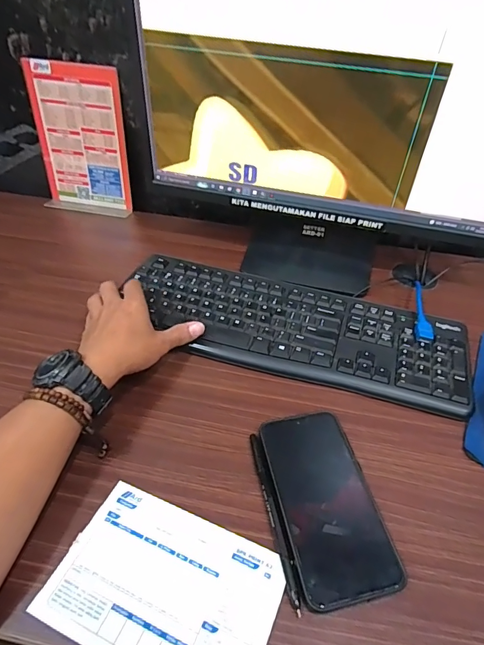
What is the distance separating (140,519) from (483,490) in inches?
12.03

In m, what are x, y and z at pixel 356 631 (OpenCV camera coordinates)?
(0.082, 0.220, 0.270)

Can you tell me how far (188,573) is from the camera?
11.63 inches

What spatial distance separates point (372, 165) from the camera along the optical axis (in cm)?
50.3

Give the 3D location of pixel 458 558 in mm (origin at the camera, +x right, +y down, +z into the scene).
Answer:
(176, 192, 308)

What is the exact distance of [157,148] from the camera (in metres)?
0.565

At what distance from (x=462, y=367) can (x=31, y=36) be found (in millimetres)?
745

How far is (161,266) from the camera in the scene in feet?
1.858

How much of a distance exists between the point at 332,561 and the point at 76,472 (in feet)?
0.758

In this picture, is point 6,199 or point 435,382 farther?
point 6,199

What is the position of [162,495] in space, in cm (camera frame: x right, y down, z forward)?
(-6.9, 15.2, 34.4)

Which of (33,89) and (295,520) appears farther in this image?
(33,89)

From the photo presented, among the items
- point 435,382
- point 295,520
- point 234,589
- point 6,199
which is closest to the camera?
point 234,589

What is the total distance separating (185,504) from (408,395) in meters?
0.251

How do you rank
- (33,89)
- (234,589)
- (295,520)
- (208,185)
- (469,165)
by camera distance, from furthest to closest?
(33,89) → (208,185) → (469,165) → (295,520) → (234,589)

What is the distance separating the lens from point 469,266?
2.053 feet

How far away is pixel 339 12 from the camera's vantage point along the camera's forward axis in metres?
0.424

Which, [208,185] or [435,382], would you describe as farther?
[208,185]

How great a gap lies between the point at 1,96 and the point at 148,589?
757 millimetres

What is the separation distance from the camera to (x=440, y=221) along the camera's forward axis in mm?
524

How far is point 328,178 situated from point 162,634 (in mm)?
507

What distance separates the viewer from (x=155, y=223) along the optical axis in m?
0.727

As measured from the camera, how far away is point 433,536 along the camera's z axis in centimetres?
32.0
